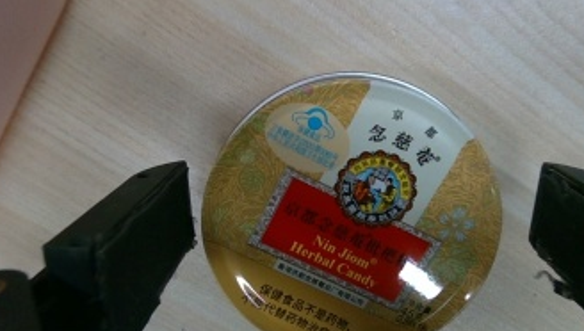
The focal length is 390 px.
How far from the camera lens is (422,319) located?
94 millimetres

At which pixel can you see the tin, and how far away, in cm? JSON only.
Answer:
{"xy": [349, 212], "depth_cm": 8.8}

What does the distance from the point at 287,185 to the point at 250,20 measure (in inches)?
1.81

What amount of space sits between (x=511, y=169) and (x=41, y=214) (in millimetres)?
139

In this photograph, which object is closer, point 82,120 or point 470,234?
point 470,234

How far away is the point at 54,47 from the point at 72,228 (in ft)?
0.222

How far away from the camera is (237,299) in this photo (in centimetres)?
9.7

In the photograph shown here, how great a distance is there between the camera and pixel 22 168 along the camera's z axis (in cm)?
11.9

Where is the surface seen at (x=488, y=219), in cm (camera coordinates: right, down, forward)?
(4.5, 1.3, 8.6)

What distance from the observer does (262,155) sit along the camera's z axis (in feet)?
0.285

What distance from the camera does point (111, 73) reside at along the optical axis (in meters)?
0.109

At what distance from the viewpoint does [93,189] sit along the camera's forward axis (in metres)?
0.119

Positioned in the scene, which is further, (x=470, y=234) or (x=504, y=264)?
(x=504, y=264)

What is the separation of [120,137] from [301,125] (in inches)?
2.31

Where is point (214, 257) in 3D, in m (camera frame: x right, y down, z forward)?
(-0.018, 0.022, 0.095)

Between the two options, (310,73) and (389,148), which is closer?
(389,148)

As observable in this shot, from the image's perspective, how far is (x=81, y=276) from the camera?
2.32 inches

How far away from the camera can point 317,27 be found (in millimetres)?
101
